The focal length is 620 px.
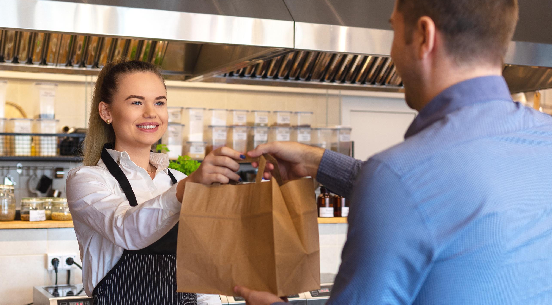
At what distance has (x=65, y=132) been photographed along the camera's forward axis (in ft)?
14.9

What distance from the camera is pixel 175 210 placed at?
1.22 meters

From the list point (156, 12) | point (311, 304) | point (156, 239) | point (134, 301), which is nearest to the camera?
point (156, 239)

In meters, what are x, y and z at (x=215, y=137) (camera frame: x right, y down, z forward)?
(-0.43, -0.11, 4.43)

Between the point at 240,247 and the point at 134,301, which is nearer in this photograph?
the point at 240,247

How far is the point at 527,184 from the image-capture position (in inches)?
28.7

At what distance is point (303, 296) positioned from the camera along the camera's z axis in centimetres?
271

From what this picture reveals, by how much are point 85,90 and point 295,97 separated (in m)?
1.87

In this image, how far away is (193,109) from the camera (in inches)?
174

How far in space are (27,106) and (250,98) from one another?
73.1 inches

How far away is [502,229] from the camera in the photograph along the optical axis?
705 mm

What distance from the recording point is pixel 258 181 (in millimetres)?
1038

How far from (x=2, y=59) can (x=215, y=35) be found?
1237 mm

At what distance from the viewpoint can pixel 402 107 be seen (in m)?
6.49

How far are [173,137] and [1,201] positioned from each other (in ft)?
4.87

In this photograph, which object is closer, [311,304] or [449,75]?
[449,75]

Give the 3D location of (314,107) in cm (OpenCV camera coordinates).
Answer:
(35, -41, 556)

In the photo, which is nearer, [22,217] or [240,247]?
[240,247]

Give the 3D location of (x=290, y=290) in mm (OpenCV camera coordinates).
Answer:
(24, 225, 999)

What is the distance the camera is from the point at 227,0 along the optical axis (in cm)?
222

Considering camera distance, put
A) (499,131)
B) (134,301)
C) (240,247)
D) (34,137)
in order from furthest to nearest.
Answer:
(34,137), (134,301), (240,247), (499,131)

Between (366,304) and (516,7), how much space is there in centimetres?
44

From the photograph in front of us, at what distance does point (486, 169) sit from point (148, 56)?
8.67ft
